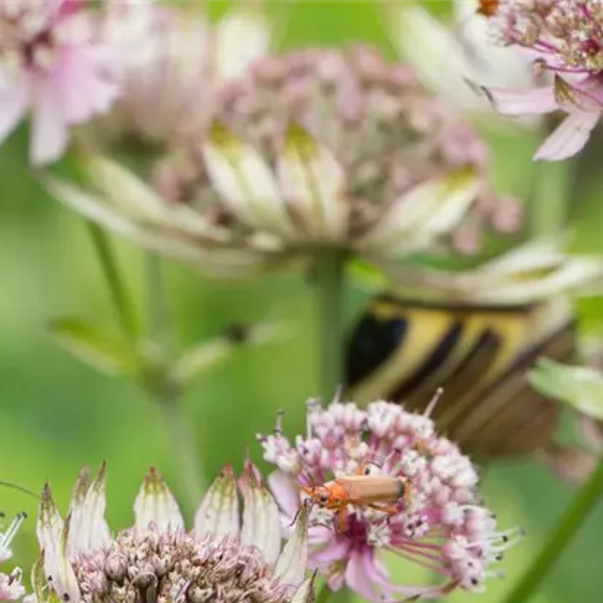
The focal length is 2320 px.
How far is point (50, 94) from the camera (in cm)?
22.4
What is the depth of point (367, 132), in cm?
21.9
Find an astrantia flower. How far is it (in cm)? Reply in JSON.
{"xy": [305, 169], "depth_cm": 20.8}
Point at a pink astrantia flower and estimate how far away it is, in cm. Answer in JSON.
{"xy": [414, 518], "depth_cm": 17.6}
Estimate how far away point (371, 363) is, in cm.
21.7
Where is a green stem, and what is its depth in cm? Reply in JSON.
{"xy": [332, 388], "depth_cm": 21.7}
